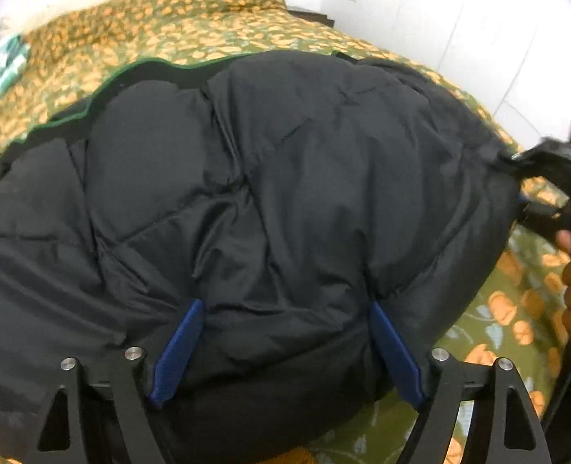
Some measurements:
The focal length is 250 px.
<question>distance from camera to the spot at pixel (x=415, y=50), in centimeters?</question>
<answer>99.9 cm</answer>
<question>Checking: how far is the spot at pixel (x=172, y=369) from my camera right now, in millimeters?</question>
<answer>66 mm</answer>
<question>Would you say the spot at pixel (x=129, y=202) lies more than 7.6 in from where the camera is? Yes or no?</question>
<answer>No</answer>
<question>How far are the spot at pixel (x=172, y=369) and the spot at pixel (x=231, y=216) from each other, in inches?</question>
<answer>3.0 in</answer>
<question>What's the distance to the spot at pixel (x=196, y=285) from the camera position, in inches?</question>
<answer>4.3 in</answer>
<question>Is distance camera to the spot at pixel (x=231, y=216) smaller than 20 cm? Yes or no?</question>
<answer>Yes</answer>
